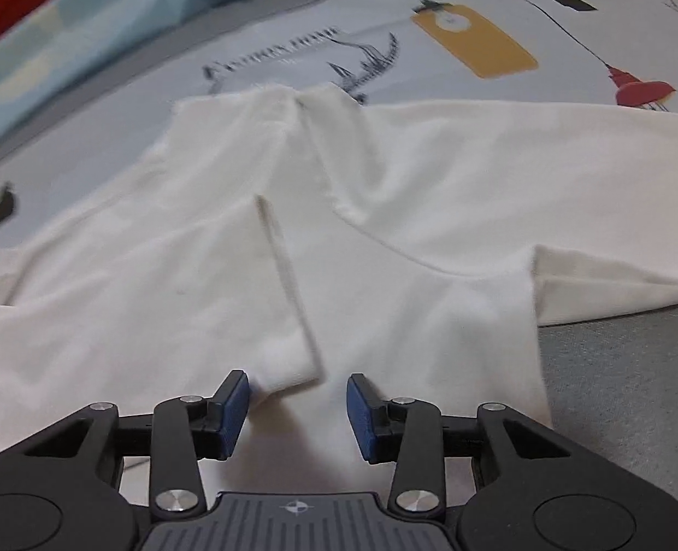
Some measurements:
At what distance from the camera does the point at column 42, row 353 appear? approx. 188 mm
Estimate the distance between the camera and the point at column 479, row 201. approx. 199 mm
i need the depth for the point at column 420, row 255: approx. 190 mm
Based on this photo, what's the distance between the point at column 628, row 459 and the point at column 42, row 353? approx. 304 mm
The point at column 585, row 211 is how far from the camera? approx. 187 mm
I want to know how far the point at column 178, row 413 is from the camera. approx. 85 mm
